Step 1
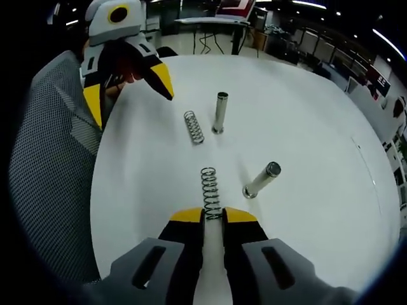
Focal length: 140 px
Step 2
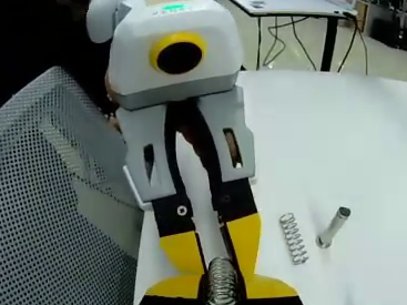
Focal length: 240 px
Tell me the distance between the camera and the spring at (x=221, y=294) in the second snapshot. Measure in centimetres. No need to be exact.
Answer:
10cm.
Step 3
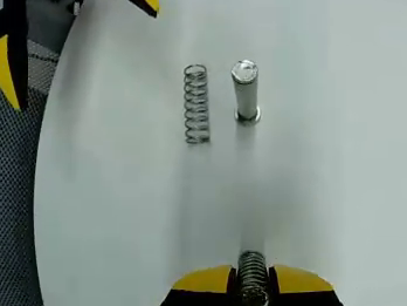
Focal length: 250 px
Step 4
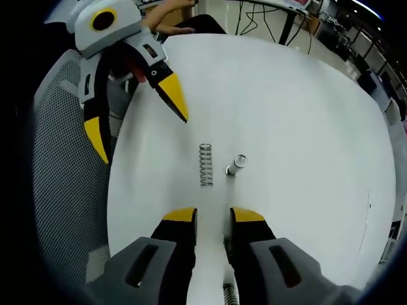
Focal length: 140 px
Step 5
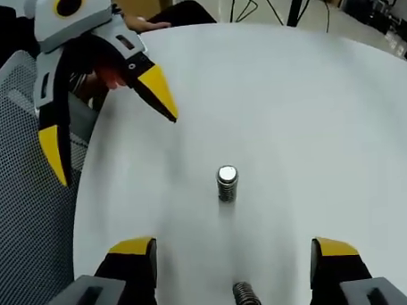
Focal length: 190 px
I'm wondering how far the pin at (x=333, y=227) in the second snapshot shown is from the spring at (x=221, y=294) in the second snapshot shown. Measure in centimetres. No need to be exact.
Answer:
Approximately 12cm.
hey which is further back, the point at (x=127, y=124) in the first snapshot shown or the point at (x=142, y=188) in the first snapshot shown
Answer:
The farther one is the point at (x=127, y=124) in the first snapshot shown.
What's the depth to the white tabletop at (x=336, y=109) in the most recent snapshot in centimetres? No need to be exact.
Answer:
Around 22cm.
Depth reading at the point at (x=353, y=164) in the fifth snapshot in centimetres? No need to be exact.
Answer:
Depth: 17cm.
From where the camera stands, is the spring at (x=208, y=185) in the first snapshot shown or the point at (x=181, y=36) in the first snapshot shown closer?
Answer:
The spring at (x=208, y=185) in the first snapshot shown.
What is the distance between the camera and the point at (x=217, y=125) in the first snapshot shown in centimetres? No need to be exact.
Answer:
The depth is 17cm.
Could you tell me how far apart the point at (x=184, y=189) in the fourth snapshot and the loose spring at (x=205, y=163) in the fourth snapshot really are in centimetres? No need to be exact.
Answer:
It comes to 4cm.
